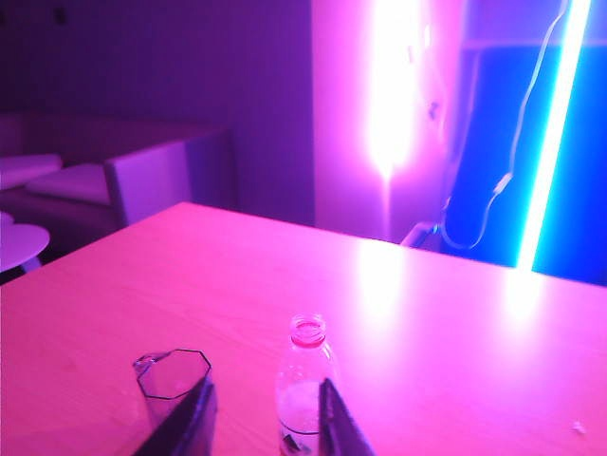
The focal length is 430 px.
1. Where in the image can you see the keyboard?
I don't see the keyboard anywhere in the frame.
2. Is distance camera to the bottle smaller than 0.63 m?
Yes
